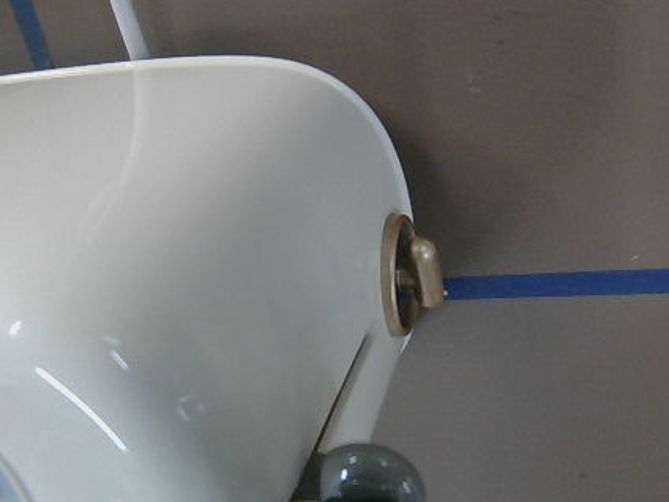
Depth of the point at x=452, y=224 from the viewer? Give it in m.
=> The camera is 0.268 meters from the point at x=452, y=224.
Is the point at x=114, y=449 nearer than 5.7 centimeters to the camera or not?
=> no
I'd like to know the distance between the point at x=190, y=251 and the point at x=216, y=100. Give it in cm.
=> About 7.1 centimeters, straight-line.
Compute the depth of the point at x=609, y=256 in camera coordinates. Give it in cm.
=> It's 25.7 centimeters away.
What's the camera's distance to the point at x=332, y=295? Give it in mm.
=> Depth: 188 millimeters.
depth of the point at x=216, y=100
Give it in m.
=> Maybe 0.209 meters.
